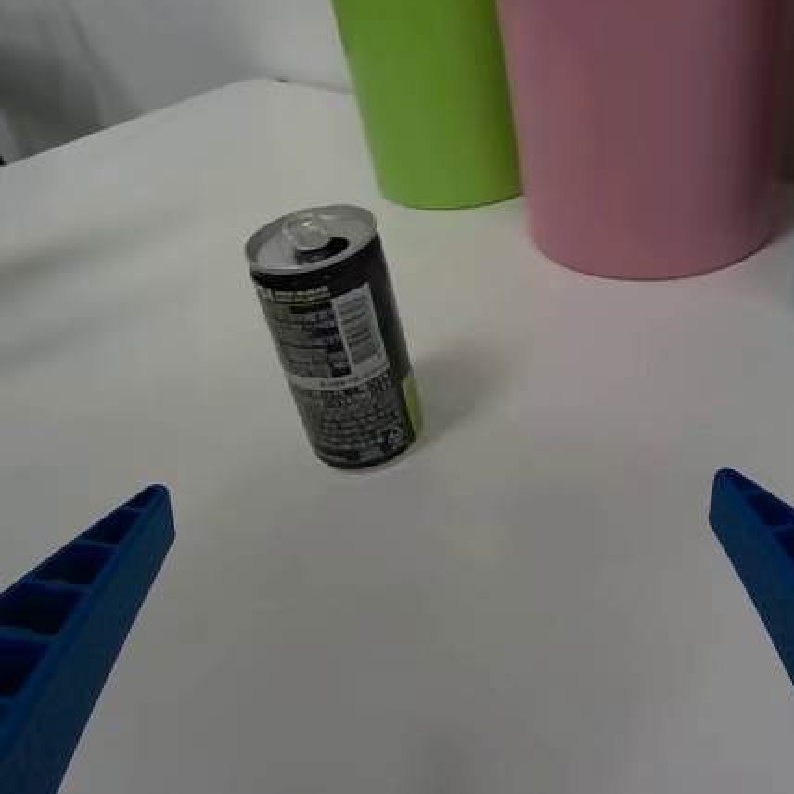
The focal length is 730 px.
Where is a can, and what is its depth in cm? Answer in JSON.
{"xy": [325, 294], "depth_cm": 26.7}
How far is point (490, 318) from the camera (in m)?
0.400
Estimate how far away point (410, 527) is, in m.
0.285
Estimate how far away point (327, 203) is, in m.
0.575
